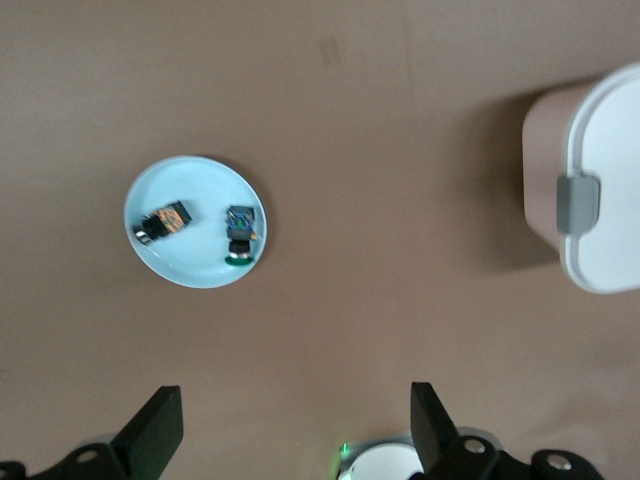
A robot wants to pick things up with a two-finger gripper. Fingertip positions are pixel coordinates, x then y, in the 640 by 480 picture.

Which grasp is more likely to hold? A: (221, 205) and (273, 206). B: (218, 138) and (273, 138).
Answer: A

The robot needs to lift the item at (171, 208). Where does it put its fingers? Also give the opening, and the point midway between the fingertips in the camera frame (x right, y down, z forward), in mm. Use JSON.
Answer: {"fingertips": [[214, 216], [270, 188]], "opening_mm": 87, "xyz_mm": [-108, -56, 520]}

